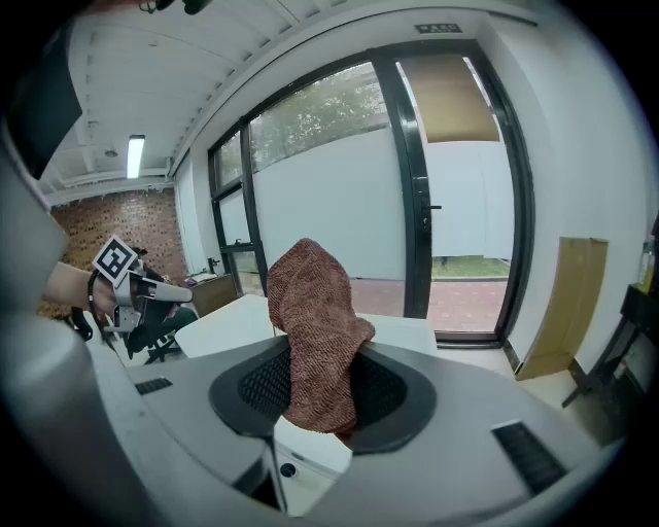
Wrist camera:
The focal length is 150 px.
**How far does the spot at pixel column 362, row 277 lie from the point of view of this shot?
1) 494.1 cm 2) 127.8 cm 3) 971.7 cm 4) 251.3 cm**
2)

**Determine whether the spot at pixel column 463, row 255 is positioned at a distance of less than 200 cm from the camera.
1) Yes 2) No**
1)

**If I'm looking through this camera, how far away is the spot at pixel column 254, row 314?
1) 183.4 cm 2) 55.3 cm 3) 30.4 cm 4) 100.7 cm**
4)

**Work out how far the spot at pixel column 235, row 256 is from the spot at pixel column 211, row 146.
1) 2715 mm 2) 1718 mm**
2)

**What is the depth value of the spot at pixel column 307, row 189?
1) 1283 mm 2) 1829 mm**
1)

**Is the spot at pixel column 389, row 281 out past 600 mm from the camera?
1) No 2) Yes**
2)

